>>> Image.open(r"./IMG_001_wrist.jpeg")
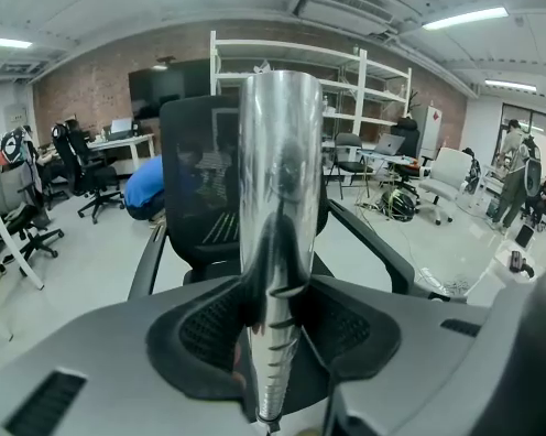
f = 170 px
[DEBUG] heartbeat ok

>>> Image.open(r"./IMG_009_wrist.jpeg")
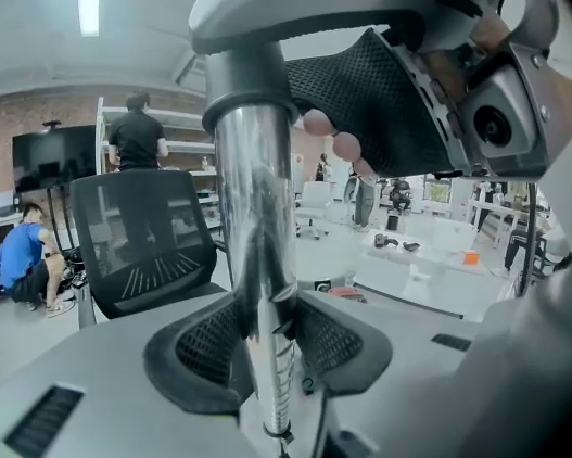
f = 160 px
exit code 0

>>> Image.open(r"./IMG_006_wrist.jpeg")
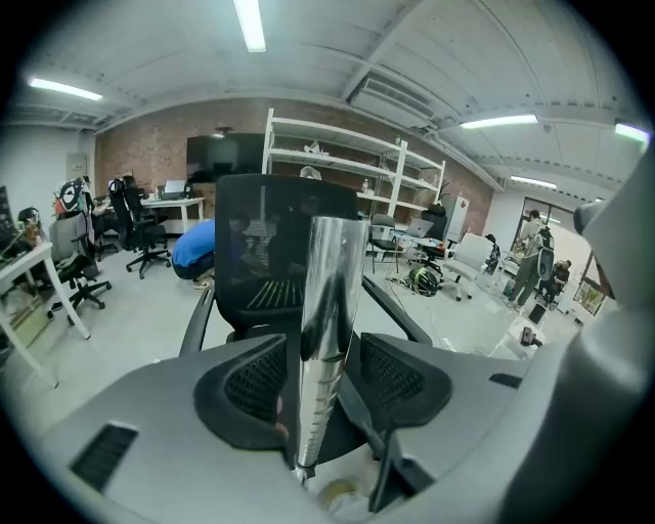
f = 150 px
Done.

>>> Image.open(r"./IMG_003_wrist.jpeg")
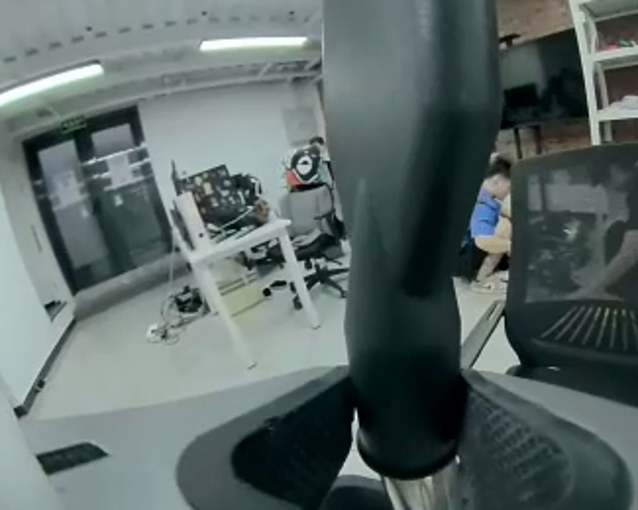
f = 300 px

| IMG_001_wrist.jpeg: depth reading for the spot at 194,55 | 1.8 meters |
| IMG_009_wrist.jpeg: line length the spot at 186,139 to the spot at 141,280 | 3.0 meters |
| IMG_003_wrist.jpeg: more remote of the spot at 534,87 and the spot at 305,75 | The spot at 305,75 |
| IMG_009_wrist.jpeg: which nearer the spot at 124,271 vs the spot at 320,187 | The spot at 124,271 |
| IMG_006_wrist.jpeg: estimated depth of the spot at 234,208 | 0.4 meters |
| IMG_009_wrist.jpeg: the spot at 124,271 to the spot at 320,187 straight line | 2.9 meters |
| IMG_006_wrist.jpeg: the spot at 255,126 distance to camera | 2.1 meters |
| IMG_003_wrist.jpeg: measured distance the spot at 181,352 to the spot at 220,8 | 3.5 meters |
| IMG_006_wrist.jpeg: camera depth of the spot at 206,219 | 2.5 meters |
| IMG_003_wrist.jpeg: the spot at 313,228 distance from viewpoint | 2.5 meters |
